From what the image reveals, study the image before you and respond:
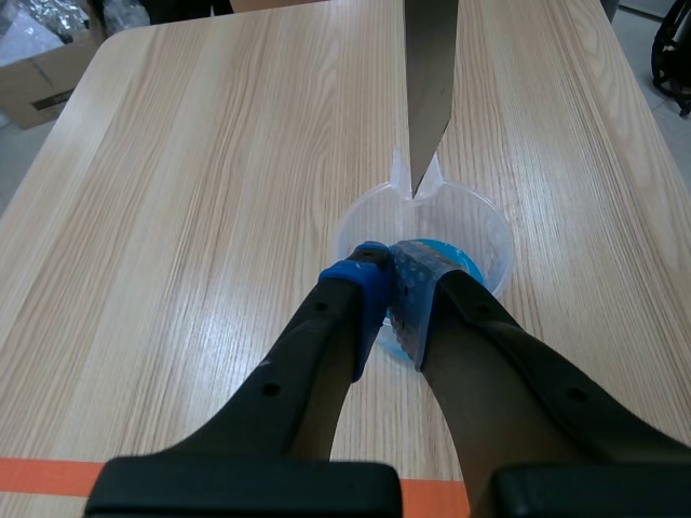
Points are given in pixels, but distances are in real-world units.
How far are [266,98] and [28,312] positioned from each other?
29.4cm

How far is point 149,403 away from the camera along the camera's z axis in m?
0.289

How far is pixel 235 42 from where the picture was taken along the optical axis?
1.672ft

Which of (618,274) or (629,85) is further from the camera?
(629,85)

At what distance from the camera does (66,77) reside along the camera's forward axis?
1.521 metres

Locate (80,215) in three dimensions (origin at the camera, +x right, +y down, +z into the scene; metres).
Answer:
(-0.253, -0.048, 0.396)

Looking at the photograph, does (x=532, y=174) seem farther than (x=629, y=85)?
No

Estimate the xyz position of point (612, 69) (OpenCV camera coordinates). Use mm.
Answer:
(242, -181, 385)

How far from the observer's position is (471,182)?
0.343 metres

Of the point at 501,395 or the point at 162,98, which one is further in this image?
the point at 162,98

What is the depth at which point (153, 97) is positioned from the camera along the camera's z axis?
477 millimetres

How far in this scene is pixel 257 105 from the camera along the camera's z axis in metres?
0.439

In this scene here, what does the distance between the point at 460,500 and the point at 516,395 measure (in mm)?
194

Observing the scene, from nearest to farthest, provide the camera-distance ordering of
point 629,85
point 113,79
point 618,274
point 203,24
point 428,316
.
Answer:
point 428,316 → point 618,274 → point 629,85 → point 113,79 → point 203,24

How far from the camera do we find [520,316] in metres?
0.280

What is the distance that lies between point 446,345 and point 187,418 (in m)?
0.237

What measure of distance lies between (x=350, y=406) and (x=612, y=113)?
1.067 ft

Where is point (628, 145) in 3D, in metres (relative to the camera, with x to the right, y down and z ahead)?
(0.225, -0.098, 0.338)

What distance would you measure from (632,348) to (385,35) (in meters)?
0.396

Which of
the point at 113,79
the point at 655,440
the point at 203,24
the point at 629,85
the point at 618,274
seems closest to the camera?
the point at 655,440

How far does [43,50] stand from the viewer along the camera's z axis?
4.733 ft

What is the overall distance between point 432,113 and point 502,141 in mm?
209

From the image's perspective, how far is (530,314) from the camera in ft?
0.915
